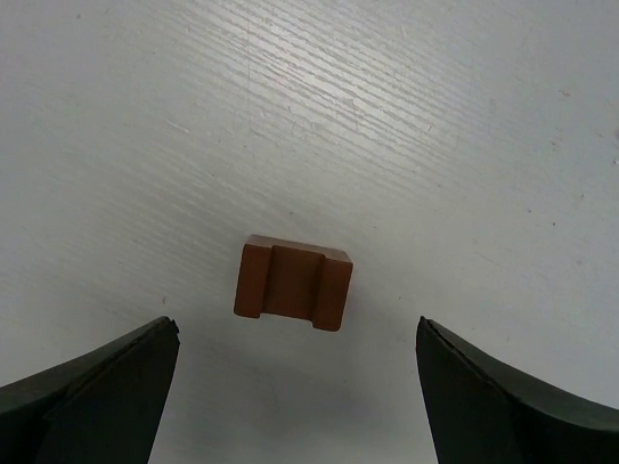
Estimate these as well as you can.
the brown notched block at (287, 278) ahead of fingertips along the gripper's axis (millimeters): 36
the brown notched block at (287, 278) horizontal offset from tool tip (millimeters; use signs: + is right): -5
